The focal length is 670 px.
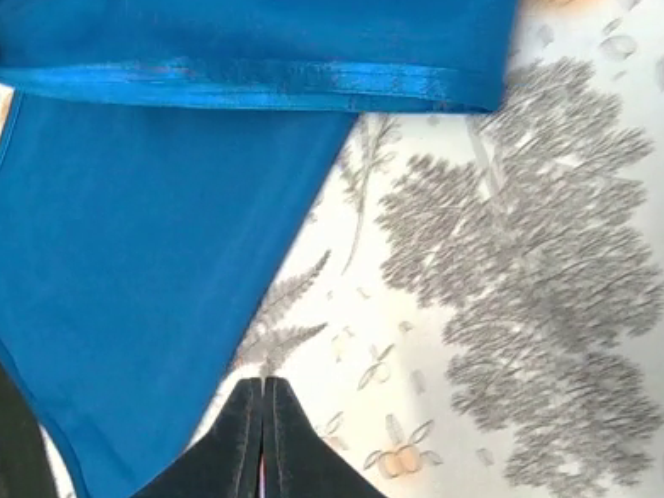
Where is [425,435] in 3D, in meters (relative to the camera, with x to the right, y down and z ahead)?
(0.032, 0.064, 0.228)

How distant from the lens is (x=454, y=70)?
217mm

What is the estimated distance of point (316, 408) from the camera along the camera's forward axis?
0.838ft

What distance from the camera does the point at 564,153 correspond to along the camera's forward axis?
20.7cm

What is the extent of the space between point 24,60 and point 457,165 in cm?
17.7

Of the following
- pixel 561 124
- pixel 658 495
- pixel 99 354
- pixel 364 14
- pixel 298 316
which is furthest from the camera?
pixel 99 354

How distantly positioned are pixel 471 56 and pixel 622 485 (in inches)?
5.29

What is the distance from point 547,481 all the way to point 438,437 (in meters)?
0.037

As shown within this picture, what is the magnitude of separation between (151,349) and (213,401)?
1.82 inches

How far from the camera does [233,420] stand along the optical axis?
0.364 feet

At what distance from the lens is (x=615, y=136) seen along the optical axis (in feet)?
0.652

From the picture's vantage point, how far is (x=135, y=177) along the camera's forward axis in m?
0.328

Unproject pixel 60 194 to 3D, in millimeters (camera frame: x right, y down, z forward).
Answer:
(-154, -31, 370)

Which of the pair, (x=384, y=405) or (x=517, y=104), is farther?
(x=384, y=405)

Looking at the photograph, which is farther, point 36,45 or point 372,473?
point 36,45

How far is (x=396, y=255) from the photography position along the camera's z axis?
23.9cm

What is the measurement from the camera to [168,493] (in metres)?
0.079

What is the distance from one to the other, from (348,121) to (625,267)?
0.109 m

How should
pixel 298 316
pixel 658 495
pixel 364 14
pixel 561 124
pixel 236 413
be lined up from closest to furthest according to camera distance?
pixel 236 413 < pixel 658 495 < pixel 561 124 < pixel 364 14 < pixel 298 316

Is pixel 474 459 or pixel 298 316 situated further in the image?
pixel 298 316

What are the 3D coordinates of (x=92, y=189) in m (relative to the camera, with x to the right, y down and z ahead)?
(-0.128, -0.032, 0.350)

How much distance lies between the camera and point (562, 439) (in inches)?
7.91

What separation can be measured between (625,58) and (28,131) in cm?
33.1
